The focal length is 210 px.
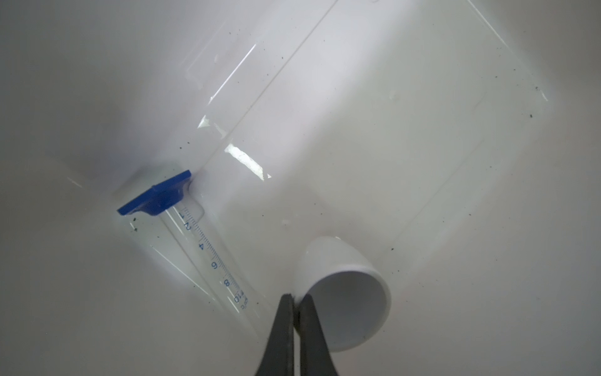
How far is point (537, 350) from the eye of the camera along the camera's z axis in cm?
17.3

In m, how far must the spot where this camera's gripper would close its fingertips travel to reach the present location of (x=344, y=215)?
0.076

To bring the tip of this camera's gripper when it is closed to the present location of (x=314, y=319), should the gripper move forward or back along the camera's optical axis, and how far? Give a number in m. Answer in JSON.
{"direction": "back", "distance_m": 0.017}

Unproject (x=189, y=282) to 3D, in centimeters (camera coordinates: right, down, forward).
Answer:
(-8.1, 6.5, 15.4)

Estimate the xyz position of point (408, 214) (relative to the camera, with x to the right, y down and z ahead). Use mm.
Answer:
(80, 19, 156)

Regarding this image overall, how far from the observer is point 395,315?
16.5 centimetres

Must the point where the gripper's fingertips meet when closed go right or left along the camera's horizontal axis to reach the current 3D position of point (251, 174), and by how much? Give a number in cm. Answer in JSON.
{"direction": "left", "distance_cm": 3.2}

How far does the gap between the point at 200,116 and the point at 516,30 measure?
8.81 inches

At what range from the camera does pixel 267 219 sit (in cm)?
15.2

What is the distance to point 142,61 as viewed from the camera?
0.444ft

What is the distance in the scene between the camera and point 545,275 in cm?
16.7

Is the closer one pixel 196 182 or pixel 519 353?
pixel 196 182

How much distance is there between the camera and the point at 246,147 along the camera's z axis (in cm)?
14.5

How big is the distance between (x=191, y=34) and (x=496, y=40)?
20.6cm

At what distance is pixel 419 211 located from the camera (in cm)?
15.6

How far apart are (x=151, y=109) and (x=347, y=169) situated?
137mm

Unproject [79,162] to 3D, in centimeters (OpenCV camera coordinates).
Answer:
(-14.5, -1.5, 13.9)

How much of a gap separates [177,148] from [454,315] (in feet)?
0.784

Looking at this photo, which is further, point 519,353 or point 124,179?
point 519,353

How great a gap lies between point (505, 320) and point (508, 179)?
0.107 m

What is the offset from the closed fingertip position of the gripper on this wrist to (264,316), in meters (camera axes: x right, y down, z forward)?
(-0.026, 0.041, 0.067)

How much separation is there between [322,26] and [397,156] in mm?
96

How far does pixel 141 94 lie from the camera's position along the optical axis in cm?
13.7

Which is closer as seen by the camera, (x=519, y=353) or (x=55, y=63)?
(x=55, y=63)

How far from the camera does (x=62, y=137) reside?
13.8 centimetres
